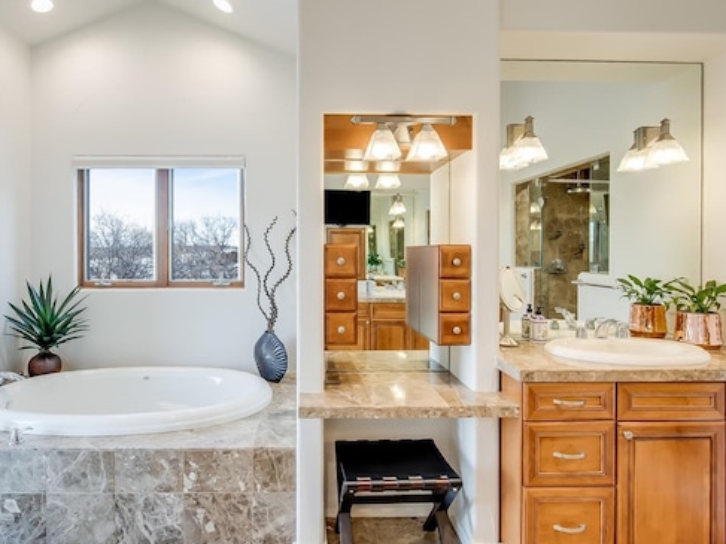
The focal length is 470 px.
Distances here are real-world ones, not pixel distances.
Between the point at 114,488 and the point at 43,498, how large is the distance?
308mm

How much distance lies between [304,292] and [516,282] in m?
1.16

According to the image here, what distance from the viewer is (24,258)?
10.3ft

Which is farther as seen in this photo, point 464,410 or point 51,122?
point 51,122

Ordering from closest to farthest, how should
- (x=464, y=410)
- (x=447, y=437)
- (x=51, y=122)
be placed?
1. (x=464, y=410)
2. (x=447, y=437)
3. (x=51, y=122)

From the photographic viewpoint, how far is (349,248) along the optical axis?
2.04m

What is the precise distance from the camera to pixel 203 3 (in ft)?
9.69

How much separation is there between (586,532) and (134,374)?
2675 mm

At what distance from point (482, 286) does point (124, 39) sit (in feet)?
9.89

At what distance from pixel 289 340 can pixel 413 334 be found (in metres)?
1.12

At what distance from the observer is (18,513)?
6.49 feet

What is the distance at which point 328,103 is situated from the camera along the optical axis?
1.96 meters

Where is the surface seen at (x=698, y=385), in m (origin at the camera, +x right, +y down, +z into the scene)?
(1.29, 0.44, 1.98)

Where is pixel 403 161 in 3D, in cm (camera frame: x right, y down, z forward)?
(19, -56, 237)

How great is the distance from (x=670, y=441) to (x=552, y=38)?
70.4 inches

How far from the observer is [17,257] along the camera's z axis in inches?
121

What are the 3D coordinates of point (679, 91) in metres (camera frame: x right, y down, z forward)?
(1.64, -0.95, 2.60)

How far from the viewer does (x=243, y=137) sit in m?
3.30

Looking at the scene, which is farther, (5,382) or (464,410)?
(5,382)

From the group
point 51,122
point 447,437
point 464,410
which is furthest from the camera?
point 51,122

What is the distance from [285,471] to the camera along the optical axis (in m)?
2.13

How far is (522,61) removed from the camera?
2478 millimetres
